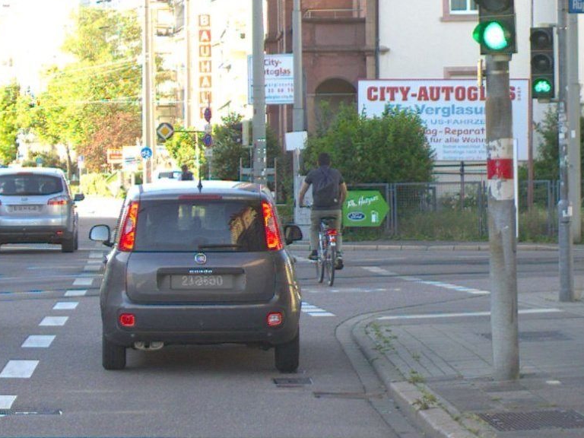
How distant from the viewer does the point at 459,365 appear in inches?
814

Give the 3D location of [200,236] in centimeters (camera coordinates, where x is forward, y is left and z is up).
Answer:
(2058, 73, -14)

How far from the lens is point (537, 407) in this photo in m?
16.7

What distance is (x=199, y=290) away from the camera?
20.3m

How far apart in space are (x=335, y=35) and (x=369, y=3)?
5388mm

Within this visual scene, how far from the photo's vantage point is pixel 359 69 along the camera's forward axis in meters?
72.8

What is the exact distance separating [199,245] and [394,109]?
4544 centimetres

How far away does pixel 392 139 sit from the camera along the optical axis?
55.8 m

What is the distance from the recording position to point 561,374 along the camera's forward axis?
757 inches

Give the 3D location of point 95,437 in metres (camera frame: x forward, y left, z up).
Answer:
(16.06, 1.22, -1.34)

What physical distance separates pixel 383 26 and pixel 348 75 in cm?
169

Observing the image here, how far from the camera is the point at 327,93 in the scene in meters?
67.1

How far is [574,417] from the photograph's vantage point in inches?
638

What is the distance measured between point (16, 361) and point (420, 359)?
3.37 meters

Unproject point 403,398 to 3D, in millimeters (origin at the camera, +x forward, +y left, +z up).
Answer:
(19370, -828, -1321)

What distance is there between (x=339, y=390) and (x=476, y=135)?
4617 cm

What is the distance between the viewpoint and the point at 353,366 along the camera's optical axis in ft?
70.3
